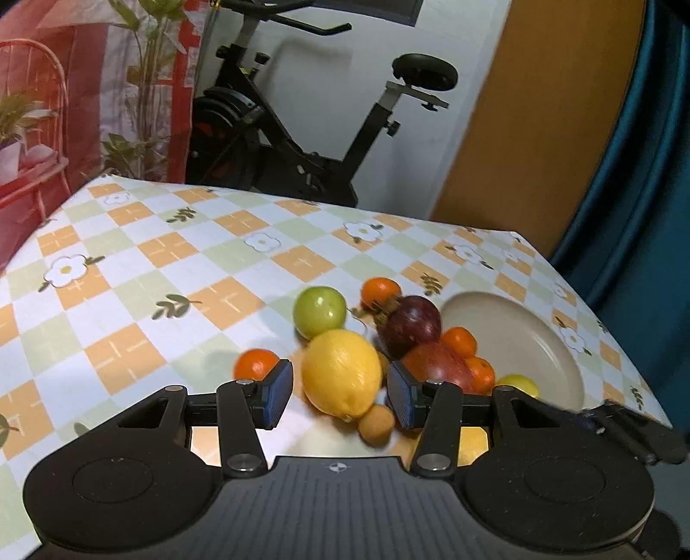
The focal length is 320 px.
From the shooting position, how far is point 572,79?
1.422 ft

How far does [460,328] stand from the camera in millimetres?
293

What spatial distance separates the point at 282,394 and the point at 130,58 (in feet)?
3.221

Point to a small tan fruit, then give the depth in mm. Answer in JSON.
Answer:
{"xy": [377, 424], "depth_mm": 208}

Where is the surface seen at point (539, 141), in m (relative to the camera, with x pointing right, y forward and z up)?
(0.430, 0.542, 0.322)

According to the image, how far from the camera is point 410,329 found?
0.829 feet

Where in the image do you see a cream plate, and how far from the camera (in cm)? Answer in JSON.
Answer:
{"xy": [538, 340], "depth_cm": 34.3}

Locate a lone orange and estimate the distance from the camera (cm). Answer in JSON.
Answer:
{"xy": [255, 363], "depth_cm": 20.9}

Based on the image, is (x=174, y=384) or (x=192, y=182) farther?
(x=192, y=182)

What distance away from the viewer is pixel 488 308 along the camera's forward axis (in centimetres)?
36.4

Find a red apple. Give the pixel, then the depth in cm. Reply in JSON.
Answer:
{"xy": [439, 366], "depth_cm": 20.8}

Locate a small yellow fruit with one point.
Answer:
[520, 383]

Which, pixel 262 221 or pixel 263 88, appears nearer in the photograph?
pixel 262 221

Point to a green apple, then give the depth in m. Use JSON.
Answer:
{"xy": [320, 310], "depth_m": 0.260}

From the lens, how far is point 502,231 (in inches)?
26.04

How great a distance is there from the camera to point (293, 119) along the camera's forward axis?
123.6 centimetres

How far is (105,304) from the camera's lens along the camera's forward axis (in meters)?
0.241

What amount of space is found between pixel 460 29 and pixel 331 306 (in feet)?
4.106

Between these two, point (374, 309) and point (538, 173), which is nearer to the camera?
point (374, 309)

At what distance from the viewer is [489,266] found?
489 millimetres

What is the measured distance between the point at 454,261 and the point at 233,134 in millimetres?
932

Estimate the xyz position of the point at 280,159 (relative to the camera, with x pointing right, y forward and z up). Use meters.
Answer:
(-0.210, 1.069, 0.467)

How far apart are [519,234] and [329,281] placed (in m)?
0.557
